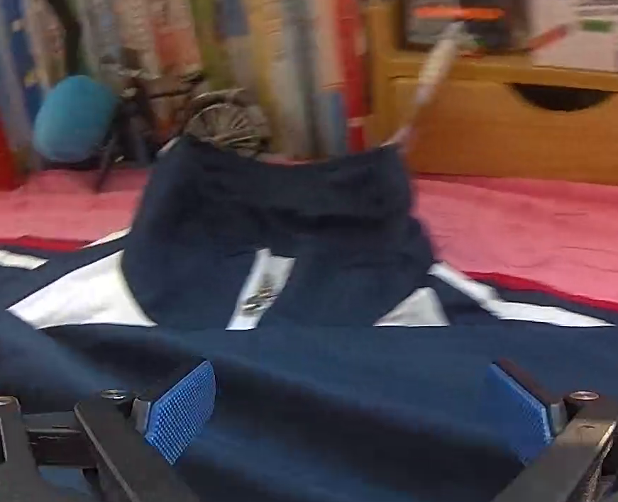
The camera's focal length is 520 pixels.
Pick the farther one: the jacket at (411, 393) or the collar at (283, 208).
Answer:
collar
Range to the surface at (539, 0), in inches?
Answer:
10.8
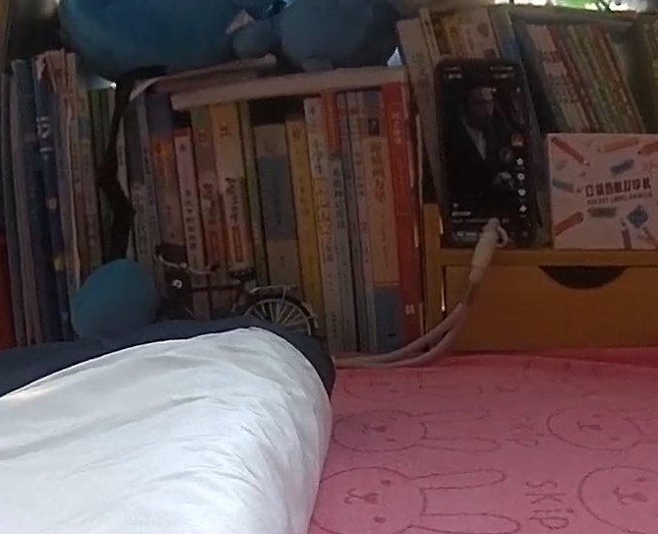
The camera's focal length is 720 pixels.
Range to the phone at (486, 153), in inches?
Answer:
23.9
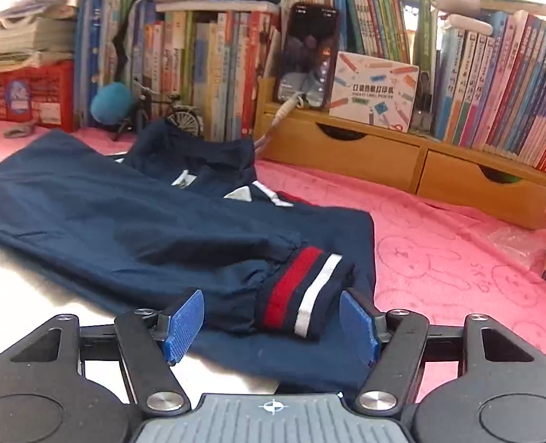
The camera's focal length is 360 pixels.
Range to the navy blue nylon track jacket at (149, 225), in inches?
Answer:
11.9
